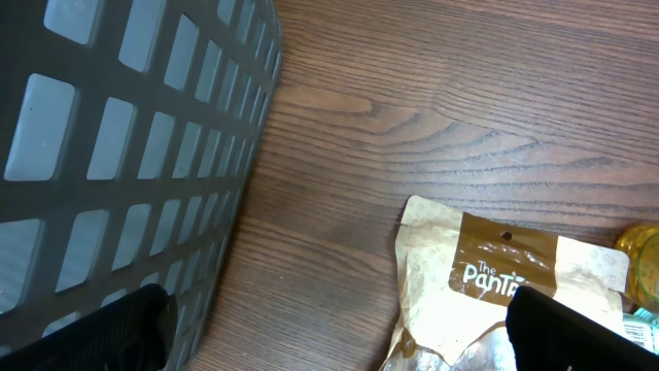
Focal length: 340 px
Which way should I jog the tool to line it up with the yellow liquid bottle at (x=636, y=242), left or right? Answer: right
Tell me which way, left or right, the TCP should go for the grey basket at (x=138, y=77). Answer: left
distance gripper fingertips→the snack bag at (x=467, y=257)? Answer: approximately 0.176 meters
Tell me the distance from the camera to the yellow liquid bottle at (x=636, y=242). Answer: approximately 0.231 meters
Project the fingertip-to-grey basket at (x=138, y=77) vector onto the approach axis: how long is it? Answer: approximately 0.046 meters
Up or down, and how much, to bring the fingers in line with the grey basket at (x=138, y=77) in the wrist camera picture? Answer: up: 0.056 meters
